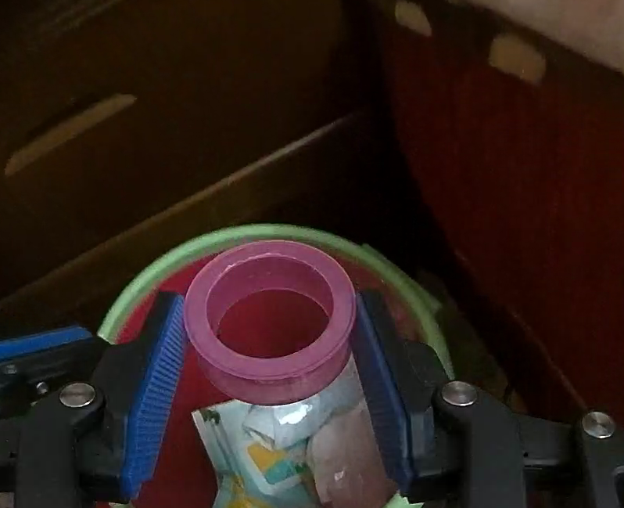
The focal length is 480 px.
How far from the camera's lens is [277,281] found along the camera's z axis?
139 mm

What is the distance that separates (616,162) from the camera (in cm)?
15.2

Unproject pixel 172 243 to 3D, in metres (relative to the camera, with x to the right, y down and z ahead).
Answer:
(-0.105, -0.006, 0.353)

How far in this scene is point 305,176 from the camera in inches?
14.17

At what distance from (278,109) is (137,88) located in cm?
9.7

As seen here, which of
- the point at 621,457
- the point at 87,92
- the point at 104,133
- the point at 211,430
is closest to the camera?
the point at 621,457

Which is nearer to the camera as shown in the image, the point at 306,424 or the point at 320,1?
the point at 320,1

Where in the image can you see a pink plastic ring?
(272, 319)

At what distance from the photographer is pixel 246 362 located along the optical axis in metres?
0.116

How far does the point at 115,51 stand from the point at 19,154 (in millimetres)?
89

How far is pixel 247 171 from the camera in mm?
335

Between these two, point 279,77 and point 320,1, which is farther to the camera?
point 279,77

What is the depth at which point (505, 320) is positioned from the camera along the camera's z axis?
1.094 ft

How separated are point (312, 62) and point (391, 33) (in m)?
0.055

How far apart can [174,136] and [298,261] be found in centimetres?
19.2

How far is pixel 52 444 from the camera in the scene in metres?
0.065

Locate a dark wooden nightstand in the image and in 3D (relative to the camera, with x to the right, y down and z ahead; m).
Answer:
(84, 61), at (-0.122, -0.101, 0.222)

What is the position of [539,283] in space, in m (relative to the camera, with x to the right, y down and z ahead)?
(0.133, 0.021, 0.259)

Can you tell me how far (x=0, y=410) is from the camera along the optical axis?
0.117 metres
